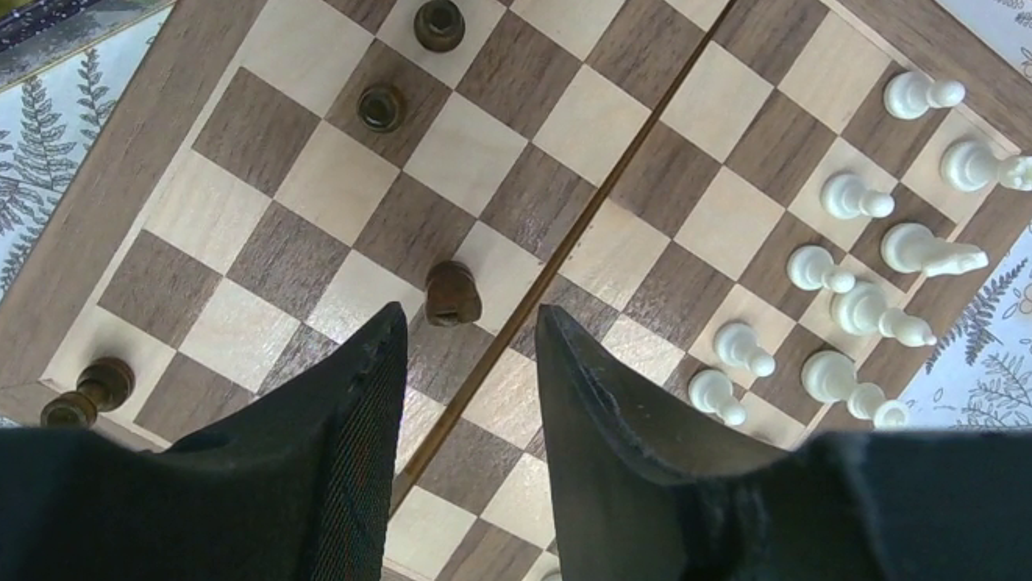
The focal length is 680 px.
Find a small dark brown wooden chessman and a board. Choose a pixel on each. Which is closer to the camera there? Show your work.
Small dark brown wooden chessman: at (453, 308), depth: about 19.2 cm
Board: at (633, 121), depth: about 22.3 cm
Comparison: 19.2 < 22.3
Closer: small dark brown wooden chessman
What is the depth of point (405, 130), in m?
0.22
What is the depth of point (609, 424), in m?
0.08
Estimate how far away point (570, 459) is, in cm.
9.5
